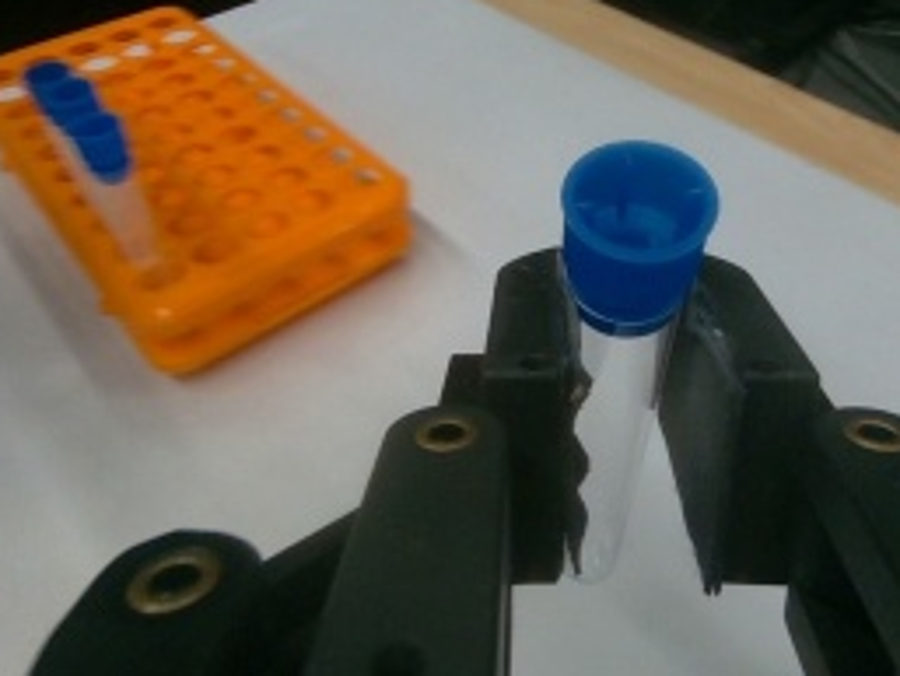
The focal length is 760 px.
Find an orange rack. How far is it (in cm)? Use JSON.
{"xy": [278, 204], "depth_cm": 32.1}
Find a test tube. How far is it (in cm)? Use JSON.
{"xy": [639, 187], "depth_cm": 7.9}
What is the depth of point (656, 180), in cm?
7.9
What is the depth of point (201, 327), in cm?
30.0
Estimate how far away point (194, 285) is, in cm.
28.5
